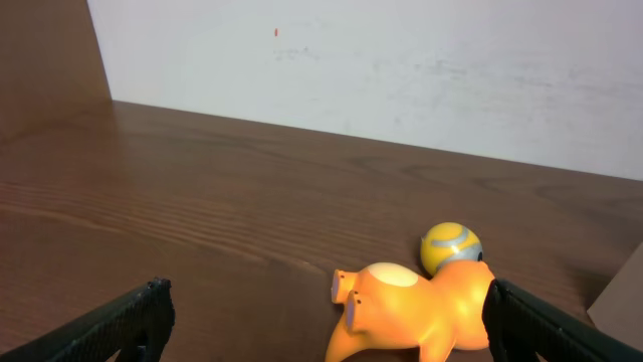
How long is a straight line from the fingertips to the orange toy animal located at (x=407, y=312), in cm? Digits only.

14.8

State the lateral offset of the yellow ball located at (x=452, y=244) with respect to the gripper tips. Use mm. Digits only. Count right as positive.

119

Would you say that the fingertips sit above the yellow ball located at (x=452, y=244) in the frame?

no

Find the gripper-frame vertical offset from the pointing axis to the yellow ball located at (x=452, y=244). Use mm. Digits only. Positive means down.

112

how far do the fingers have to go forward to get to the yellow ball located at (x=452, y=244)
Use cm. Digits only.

17.3

